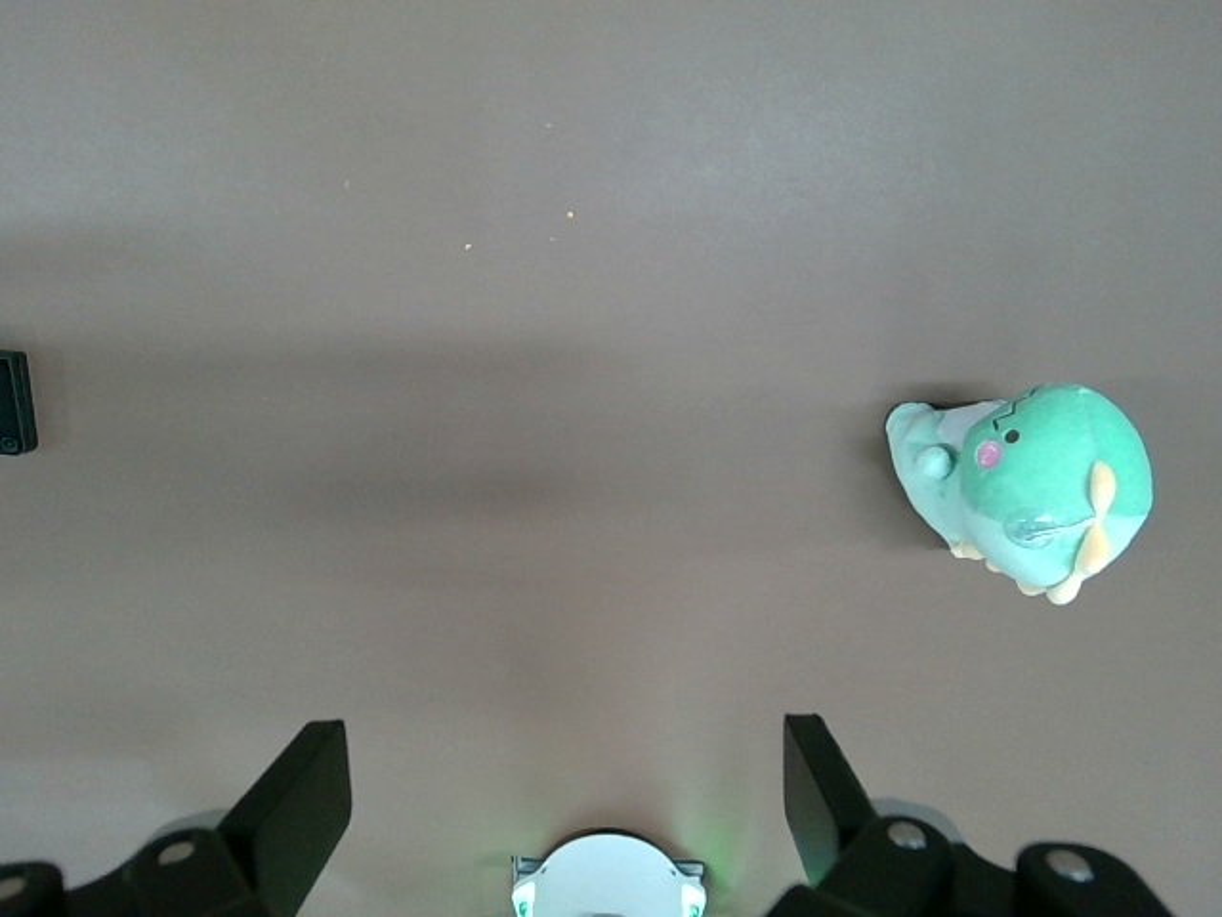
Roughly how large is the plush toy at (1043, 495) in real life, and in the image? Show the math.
Real size ≈ 15.7 cm
Endpoints: (920, 512), (1151, 482)
Size in the image = √((1151 − 920)² + (512 − 482)²) = 233 px
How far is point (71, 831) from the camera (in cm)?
73.2
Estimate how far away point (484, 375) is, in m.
0.585
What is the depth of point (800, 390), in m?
0.582
